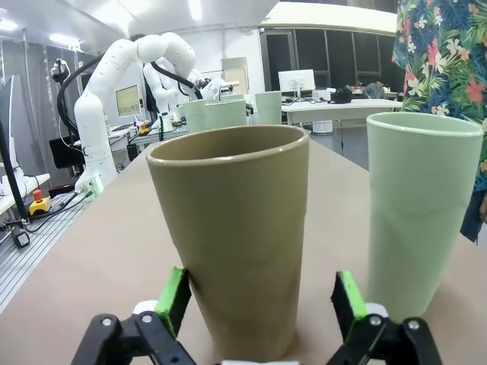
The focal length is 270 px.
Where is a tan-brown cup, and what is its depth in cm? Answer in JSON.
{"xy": [230, 185], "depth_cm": 11.3}
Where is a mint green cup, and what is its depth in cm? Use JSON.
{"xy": [423, 155], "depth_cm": 13.2}
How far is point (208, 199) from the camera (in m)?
0.116
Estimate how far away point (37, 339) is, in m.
0.200
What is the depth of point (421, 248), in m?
0.155
